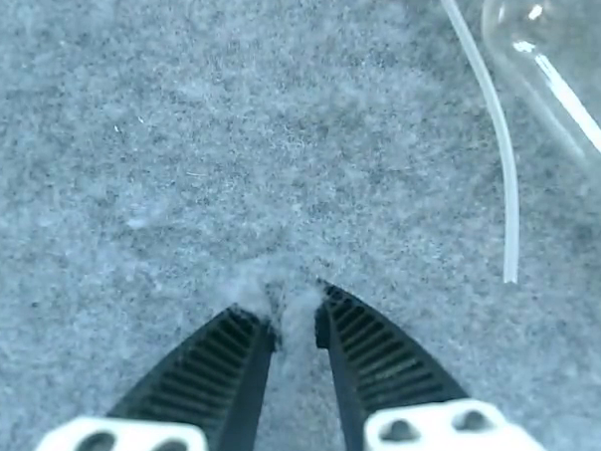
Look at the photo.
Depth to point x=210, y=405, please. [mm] 88
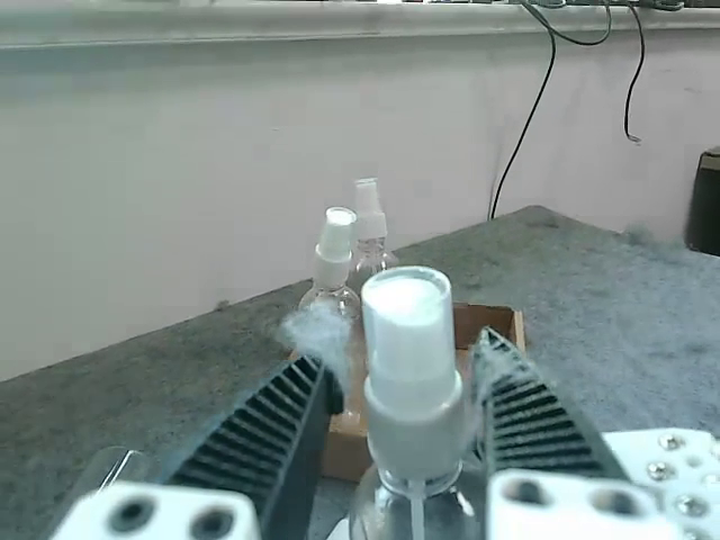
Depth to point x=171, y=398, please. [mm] 383
